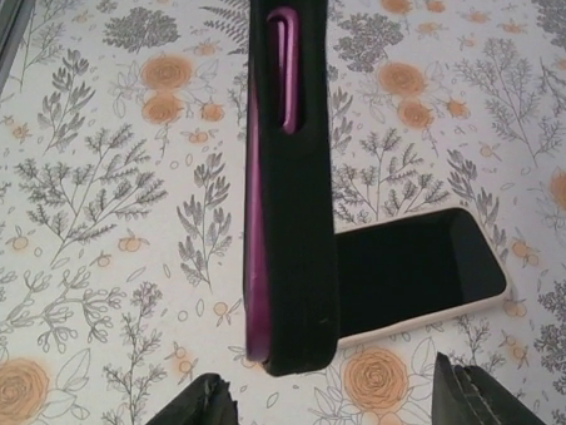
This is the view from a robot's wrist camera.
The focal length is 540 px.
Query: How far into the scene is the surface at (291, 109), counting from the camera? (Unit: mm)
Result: 84 millimetres
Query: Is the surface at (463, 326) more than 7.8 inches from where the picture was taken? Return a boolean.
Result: true
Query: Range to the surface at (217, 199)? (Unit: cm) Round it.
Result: 38 centimetres
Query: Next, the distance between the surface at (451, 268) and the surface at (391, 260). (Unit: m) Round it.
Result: 0.04 metres
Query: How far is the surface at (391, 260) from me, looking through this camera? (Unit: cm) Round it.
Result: 34 centimetres
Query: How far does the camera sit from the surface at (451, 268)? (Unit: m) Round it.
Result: 0.34 metres
